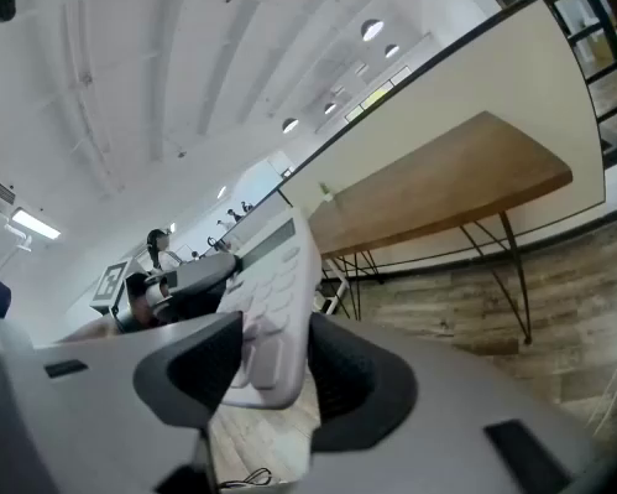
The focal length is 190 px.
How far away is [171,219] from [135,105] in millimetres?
2865

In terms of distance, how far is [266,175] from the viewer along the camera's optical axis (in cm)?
562.0

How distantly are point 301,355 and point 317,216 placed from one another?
954 mm

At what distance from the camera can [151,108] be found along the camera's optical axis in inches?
78.50

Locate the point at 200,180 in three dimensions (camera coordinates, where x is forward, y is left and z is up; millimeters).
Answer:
(4214, 2833, 1738)

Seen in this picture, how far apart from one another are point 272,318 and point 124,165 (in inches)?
185.10

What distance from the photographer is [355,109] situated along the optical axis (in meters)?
5.44

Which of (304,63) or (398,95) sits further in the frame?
(304,63)

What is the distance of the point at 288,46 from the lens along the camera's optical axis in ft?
8.97

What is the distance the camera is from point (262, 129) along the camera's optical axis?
5010 mm

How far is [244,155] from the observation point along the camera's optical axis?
4804mm

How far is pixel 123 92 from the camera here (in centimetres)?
132.2

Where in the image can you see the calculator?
[280,274]

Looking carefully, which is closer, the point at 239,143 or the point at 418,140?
the point at 418,140

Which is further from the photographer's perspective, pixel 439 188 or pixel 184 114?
pixel 184 114

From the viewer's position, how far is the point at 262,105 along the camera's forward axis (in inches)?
167.50

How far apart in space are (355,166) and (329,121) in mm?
6481

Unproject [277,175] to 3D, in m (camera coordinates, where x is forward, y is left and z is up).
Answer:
(5.735, 0.975, 2.338)
